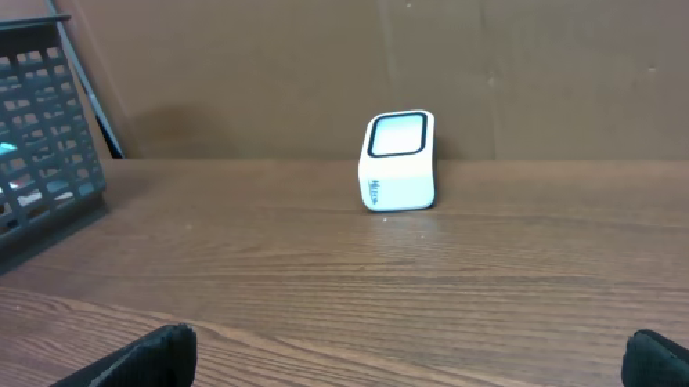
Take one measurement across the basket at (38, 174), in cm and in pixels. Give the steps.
Actual size ≈ 26.7 cm
Edges: (38, 18), (38, 228)
Apparent size = 228 - 18 = 210 px
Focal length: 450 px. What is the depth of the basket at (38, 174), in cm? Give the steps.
Distance from the camera = focal length * actual size / apparent size = 450 * 26.7 / 210 = 57.2 cm
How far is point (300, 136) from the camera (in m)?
0.767
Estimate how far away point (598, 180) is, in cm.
54.3
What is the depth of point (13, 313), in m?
0.468
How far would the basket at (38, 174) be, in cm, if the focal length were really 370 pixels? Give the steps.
Distance from the camera = focal length * actual size / apparent size = 370 * 26.7 / 210 = 47.0 cm
